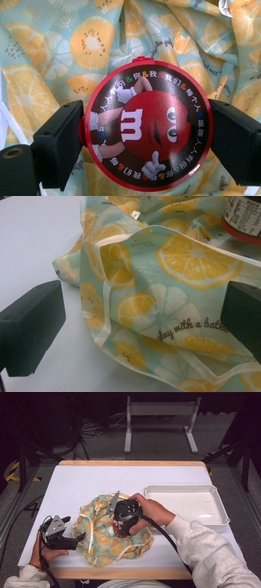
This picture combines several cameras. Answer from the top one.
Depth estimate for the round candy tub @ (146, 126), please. about 86mm
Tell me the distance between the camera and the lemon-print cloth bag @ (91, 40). about 158mm
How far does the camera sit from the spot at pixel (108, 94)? about 86mm
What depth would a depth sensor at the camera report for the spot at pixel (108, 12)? about 151mm
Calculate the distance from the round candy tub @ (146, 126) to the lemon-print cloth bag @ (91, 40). about 105mm
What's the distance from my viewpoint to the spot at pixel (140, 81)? about 87mm
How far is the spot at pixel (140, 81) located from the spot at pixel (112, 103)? about 17mm
